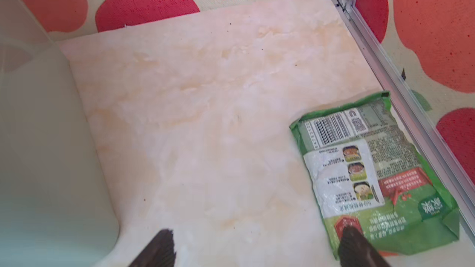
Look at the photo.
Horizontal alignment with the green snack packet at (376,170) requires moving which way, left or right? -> Easy: right.
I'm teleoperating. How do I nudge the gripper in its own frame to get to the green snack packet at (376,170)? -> Move the gripper 12.2 cm to the right, 8.9 cm down and 13.3 cm forward.
